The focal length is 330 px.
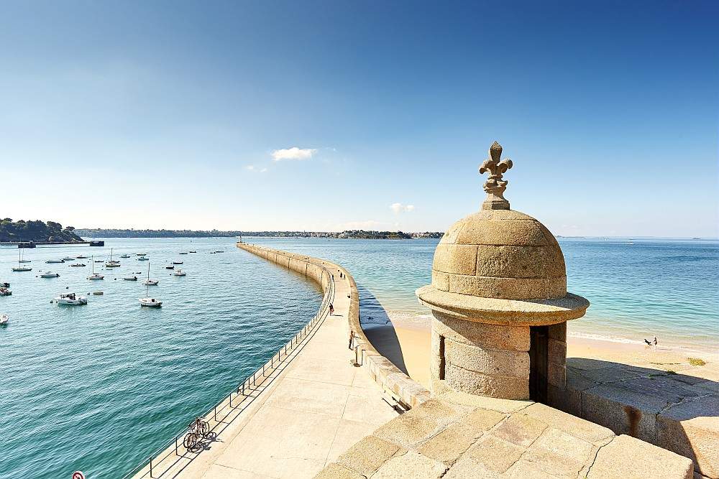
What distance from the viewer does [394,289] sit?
4397 cm

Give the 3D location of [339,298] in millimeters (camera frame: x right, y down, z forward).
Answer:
(-1709, 5096, 28406)

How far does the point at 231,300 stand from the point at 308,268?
21.0m

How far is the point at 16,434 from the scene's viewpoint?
12.9 meters

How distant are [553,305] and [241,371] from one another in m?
17.4

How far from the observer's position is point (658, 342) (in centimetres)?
2311

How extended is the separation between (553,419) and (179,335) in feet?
85.4

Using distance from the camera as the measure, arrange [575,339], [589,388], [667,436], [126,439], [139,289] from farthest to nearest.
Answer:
[139,289]
[575,339]
[126,439]
[589,388]
[667,436]

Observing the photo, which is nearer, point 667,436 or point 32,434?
point 667,436

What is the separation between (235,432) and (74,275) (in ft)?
241

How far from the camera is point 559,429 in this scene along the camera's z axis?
10.8 ft

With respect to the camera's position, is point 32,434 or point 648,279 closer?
point 32,434

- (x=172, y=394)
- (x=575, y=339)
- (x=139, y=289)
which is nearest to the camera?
(x=172, y=394)

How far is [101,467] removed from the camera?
11.0 m

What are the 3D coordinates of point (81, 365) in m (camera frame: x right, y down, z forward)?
(-15.99, 7.28, 18.91)

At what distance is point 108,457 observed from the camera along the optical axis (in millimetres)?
11438

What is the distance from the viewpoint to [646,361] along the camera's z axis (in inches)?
205

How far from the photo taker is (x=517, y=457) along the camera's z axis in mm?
2904

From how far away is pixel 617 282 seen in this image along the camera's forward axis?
49.4 m

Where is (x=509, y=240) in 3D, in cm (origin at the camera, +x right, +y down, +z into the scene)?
(189, 1, 414)

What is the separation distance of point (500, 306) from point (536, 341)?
5.38 feet

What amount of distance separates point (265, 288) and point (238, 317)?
15234mm
